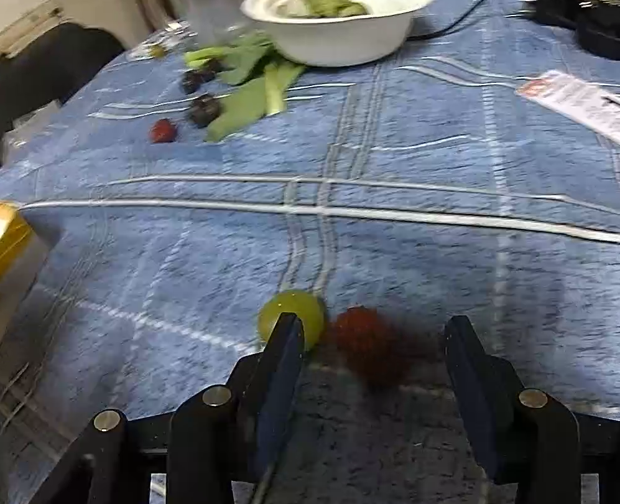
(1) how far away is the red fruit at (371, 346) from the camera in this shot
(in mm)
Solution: 122 mm.
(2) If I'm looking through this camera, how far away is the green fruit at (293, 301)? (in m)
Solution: 0.140 m.
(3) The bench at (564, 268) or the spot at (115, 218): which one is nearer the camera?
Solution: The bench at (564, 268).
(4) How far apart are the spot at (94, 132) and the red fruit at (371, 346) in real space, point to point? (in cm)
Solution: 36.3 cm.
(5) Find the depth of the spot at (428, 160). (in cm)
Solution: 18.3 cm.
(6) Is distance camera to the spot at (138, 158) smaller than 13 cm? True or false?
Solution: False.
